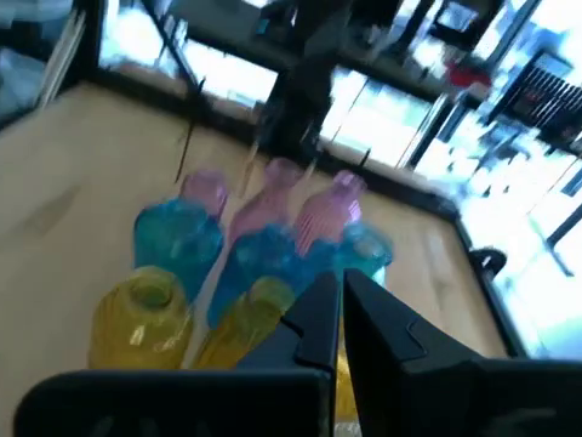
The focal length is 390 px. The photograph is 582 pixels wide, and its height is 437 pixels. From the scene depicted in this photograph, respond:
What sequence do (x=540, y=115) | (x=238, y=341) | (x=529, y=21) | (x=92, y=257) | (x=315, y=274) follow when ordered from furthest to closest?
(x=529, y=21), (x=540, y=115), (x=92, y=257), (x=315, y=274), (x=238, y=341)

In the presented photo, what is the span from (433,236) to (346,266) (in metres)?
0.475

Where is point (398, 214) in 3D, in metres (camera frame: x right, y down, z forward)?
(0.202, -0.008, 0.737)

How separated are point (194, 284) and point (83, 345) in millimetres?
113

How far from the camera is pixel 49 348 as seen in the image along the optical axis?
0.326 metres

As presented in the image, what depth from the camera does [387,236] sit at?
2.166 ft

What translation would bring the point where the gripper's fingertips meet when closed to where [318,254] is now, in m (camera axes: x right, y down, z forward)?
(0.009, 0.010, 0.209)

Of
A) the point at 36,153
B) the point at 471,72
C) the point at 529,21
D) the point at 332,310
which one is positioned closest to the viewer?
the point at 332,310

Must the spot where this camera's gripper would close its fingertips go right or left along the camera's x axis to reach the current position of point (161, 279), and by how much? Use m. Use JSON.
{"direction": "left", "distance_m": 0.094}

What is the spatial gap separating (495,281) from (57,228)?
25.52 inches

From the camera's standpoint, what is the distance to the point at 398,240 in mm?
663

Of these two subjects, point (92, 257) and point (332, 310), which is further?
point (92, 257)

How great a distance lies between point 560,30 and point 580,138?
3.836ft

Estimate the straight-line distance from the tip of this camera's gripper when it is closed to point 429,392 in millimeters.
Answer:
61

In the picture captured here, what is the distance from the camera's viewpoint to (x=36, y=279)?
1.211 feet

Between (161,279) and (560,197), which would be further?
(560,197)

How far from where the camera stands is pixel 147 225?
30.8 centimetres

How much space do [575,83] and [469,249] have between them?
1986mm

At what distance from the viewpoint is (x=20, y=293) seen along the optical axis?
0.353 meters

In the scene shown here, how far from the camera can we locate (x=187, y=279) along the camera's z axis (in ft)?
1.028

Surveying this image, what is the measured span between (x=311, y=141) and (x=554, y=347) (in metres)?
2.148

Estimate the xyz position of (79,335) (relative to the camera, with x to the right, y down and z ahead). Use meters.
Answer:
(-0.182, 0.101, 0.343)

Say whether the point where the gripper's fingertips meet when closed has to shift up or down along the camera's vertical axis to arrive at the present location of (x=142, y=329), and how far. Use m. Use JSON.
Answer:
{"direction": "down", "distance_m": 0.045}

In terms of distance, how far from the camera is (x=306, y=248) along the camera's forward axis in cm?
38.7

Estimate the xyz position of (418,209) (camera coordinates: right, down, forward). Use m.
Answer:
(0.255, -0.018, 0.780)

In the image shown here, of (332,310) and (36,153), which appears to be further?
(36,153)

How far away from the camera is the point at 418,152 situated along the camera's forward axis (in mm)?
2892
